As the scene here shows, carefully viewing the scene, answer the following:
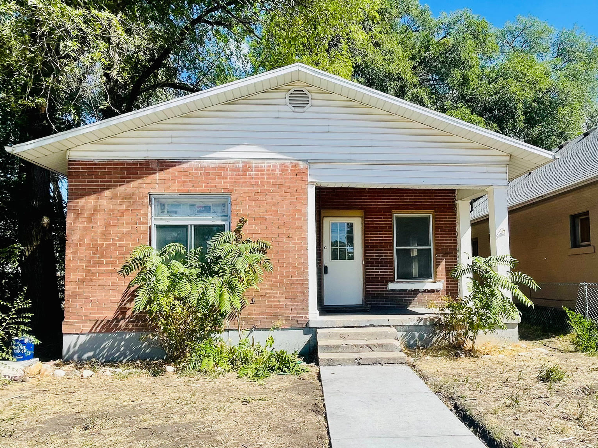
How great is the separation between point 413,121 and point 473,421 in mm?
5350

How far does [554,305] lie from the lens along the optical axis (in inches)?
469

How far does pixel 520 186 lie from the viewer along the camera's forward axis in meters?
14.9

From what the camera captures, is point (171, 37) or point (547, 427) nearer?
point (547, 427)

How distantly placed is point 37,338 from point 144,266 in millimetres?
4188

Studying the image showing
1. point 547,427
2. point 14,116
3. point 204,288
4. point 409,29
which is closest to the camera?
point 547,427

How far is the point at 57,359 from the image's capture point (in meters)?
7.85

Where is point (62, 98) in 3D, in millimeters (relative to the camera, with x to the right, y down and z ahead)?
(-5573, -2964, 10783)

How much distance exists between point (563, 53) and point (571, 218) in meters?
22.4

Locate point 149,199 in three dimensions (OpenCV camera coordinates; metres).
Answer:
(-2.56, -0.42, 7.81)

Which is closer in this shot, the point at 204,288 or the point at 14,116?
the point at 204,288

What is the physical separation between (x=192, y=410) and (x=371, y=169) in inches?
197

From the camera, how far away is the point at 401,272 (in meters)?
10.3

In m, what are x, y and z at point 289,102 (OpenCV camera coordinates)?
(-0.16, -2.17, 8.10)

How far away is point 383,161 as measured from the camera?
8.16 m

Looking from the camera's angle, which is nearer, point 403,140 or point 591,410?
point 591,410

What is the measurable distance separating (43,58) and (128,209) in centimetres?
395

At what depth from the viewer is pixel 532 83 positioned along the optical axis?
73.0 feet

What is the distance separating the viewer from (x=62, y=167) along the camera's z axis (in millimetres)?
8467

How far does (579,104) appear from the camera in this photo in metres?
23.3

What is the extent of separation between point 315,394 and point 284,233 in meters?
3.06

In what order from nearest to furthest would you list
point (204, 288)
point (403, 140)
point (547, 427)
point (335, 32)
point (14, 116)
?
point (547, 427) → point (204, 288) → point (403, 140) → point (14, 116) → point (335, 32)

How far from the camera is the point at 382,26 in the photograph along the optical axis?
2261 centimetres
